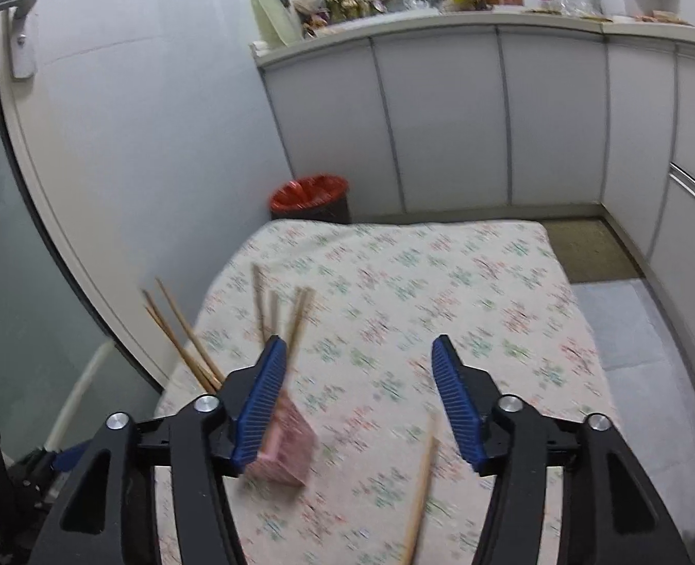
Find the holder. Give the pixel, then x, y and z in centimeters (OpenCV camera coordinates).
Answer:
(283, 452), at (-5.9, 15.5, 25.6)

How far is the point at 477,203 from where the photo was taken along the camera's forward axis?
1.06 metres

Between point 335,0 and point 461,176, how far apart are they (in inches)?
42.79

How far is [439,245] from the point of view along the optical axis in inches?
21.72

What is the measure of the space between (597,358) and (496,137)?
83.8cm

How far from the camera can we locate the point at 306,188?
1062 mm

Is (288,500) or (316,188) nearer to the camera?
(288,500)

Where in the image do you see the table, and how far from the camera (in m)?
(464,288), 0.461 m

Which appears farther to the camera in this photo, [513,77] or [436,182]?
[436,182]

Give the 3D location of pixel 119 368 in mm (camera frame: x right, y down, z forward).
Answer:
(-339, 132, 370)

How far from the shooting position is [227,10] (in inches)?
26.47

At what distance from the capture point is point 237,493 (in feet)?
0.96

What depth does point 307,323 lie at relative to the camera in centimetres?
48.9

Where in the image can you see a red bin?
(311, 194)

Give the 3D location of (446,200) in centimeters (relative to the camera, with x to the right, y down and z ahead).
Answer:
(35.9, -29.3, 108.3)

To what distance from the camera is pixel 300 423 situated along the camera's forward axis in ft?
0.99

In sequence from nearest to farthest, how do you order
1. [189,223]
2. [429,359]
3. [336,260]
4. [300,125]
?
1. [429,359]
2. [336,260]
3. [189,223]
4. [300,125]

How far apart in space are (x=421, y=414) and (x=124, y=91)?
0.76 m

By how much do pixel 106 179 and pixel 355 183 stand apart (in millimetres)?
850

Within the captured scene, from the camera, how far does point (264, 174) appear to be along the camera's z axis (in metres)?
0.97
